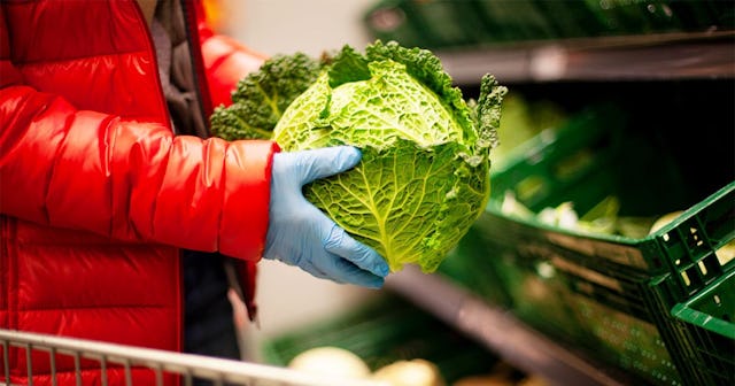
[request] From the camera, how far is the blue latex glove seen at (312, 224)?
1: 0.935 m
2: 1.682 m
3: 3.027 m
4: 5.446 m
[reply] 1
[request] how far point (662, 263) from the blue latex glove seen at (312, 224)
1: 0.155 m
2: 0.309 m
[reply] 2
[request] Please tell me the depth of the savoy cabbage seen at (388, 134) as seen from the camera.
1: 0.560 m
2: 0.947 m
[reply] 2
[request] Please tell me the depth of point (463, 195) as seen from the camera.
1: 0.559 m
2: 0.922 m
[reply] 2
